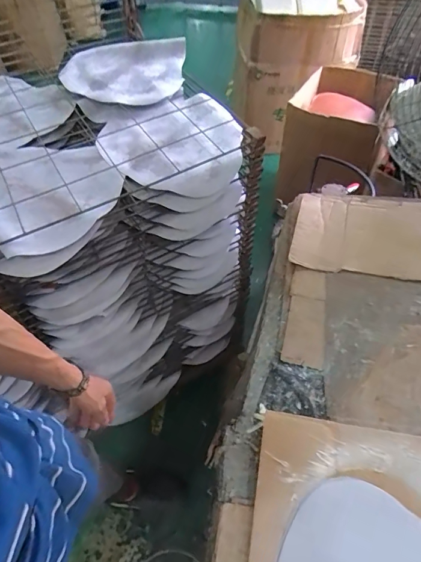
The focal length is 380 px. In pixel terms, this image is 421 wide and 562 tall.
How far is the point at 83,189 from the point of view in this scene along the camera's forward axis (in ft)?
2.469

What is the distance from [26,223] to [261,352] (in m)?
0.514

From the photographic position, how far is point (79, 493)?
1.616 ft

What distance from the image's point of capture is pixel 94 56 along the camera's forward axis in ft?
3.383

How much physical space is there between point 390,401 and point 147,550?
0.948 m

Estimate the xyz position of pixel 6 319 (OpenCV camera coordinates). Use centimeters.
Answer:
(-26.1, 4.9, 48.5)

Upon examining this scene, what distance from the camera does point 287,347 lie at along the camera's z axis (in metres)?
0.768

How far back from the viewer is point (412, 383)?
0.703 meters

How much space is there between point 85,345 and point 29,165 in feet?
1.376

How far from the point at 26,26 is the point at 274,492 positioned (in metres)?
1.369

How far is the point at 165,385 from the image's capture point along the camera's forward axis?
134.6cm

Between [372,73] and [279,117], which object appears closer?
[372,73]

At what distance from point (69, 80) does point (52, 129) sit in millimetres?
173

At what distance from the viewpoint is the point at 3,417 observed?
0.408 meters

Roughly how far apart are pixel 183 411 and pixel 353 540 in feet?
3.064

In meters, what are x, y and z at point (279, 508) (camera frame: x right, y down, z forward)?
(0.107, 0.351, 0.586)

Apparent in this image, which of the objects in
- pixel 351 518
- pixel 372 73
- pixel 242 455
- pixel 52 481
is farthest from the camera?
pixel 372 73

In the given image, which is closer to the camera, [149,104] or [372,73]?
[149,104]

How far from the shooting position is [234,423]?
708 mm

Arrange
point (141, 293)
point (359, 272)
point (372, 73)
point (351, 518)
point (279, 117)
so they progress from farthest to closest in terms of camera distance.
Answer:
point (279, 117)
point (372, 73)
point (141, 293)
point (359, 272)
point (351, 518)

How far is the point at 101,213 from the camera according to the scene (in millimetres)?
704

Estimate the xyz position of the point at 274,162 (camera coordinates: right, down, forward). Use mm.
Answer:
(431, -799, 2550)

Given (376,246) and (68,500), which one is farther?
(376,246)
